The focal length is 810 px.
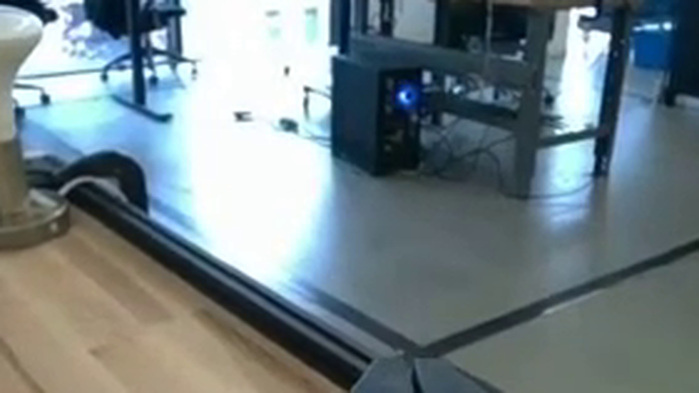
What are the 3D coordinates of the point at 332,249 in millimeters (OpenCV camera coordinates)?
(-62, 193, 2875)

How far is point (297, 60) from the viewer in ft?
17.568

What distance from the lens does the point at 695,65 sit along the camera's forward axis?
5.007 m

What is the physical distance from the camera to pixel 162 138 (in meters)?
4.291

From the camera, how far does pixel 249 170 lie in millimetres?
3784

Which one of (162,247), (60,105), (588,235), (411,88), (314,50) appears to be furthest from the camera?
(314,50)

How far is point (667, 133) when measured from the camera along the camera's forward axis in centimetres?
453.9

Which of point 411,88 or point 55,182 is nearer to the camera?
point 55,182

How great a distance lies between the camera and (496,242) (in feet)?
9.770

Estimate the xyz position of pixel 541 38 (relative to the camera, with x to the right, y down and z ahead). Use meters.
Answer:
(0.789, -0.645, 3.397)

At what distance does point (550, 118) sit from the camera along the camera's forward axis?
147.82 inches

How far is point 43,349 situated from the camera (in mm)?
487

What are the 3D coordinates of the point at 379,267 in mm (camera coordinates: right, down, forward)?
(101, 242, 2737)

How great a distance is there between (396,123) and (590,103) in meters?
1.013

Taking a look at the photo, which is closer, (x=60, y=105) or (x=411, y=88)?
(x=411, y=88)

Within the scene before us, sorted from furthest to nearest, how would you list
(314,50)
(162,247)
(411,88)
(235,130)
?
(314,50) > (235,130) > (411,88) > (162,247)

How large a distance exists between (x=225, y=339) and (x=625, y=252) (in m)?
2.617

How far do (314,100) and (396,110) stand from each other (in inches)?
43.67

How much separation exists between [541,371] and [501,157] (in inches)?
75.92

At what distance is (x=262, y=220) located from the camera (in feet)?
10.401

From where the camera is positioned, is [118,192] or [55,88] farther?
[55,88]

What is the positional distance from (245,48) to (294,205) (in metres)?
2.538

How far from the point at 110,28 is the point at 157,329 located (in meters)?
4.740
